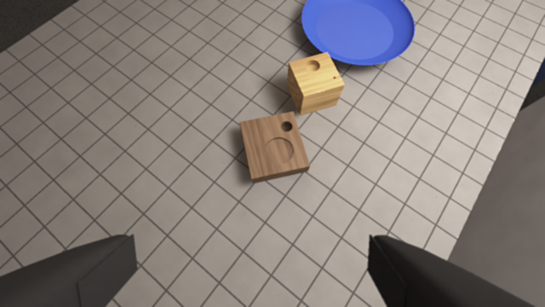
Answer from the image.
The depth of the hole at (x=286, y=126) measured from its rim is 1.3 cm.
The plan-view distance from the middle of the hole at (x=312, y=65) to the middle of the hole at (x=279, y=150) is 13.1 cm.
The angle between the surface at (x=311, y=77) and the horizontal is 0°.
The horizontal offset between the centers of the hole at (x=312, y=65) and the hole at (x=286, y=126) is 9.2 cm.
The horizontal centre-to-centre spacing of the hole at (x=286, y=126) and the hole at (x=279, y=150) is 3.9 cm.
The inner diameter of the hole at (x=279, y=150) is 4.0 cm.
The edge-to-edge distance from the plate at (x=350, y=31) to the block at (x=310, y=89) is 1.9 cm.
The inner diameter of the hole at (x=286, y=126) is 1.7 cm.
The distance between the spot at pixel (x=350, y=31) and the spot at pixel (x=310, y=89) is 18.4 cm.
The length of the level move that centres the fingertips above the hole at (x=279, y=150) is 13.8 cm.
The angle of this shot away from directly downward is 22°.
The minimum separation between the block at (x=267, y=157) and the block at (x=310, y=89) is 1.3 cm.
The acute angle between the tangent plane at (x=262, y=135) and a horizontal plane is 0°.
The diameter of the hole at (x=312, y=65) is 2.1 cm.
